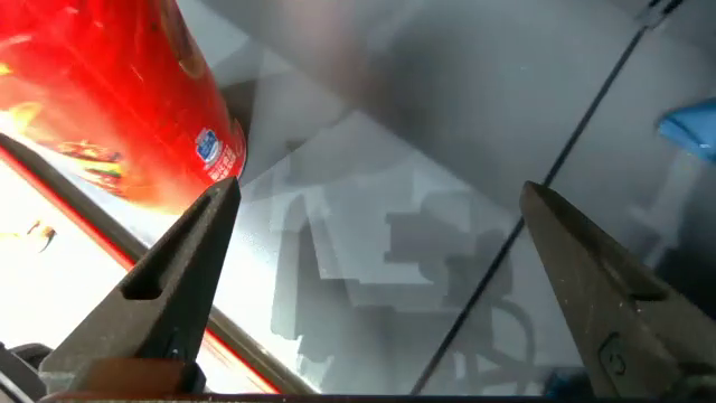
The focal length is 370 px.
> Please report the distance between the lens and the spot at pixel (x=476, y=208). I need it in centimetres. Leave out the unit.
20.1
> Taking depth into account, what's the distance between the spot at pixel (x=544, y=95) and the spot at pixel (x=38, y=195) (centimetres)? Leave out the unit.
30.2
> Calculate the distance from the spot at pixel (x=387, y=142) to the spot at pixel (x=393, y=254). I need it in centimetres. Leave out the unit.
6.5
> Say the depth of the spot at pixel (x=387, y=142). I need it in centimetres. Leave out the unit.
21.2
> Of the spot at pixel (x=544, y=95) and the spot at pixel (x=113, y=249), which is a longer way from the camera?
spot at pixel (x=544, y=95)
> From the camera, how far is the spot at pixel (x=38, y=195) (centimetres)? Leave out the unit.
20.1
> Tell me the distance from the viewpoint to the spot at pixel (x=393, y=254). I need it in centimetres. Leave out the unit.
19.4
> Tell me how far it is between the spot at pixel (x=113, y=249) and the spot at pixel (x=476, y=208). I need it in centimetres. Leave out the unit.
19.4
